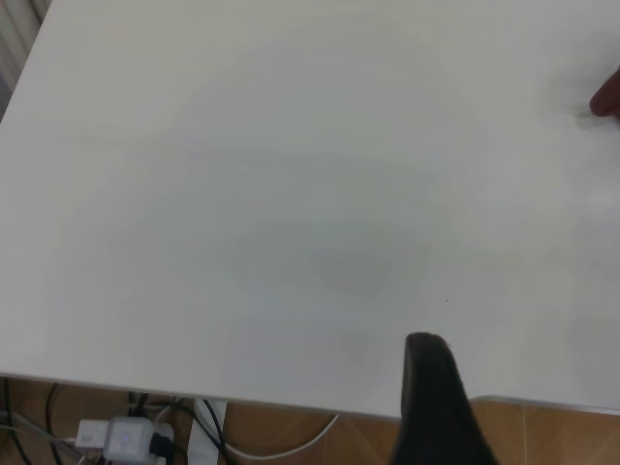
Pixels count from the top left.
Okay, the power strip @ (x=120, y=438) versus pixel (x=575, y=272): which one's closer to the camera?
Pixel (x=575, y=272).
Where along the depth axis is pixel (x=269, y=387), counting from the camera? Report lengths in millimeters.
462 millimeters.
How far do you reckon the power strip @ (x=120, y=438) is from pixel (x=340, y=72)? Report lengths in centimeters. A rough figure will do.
79 centimeters.
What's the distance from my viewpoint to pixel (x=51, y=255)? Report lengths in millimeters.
504 millimeters.
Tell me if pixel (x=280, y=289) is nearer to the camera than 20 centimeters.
No.
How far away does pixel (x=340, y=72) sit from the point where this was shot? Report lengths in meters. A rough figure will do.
0.60 meters.
